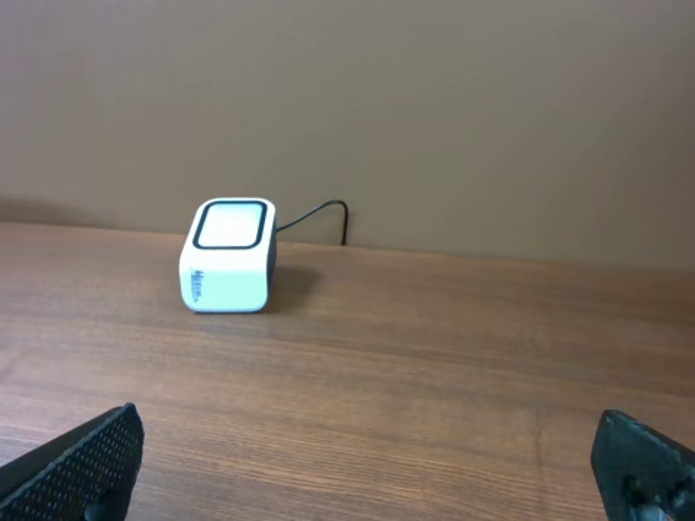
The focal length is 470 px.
Q1. What's the distance to point column 329, row 135 from the camera position (mm)?
A1. 592 mm.

Q2. Which sits in front relative to the camera, point column 362, row 336 or point column 78, row 175?
A2. Point column 362, row 336.

Q3. From where this photo was taken, how far away is point column 345, row 390 (mm)?
A3. 388 mm.

Q4. From the camera, how far is point column 110, row 319 (mm)?
A4. 492 mm.

Q5. Need depth of point column 658, row 418 from the camera. [mm]
A5. 350 mm.

Q6. Give me the depth of point column 543, row 256. [mm]
A6. 604 mm.

Q7. Point column 543, row 256 to point column 658, row 418, how far (mm)?
A7. 285 mm.

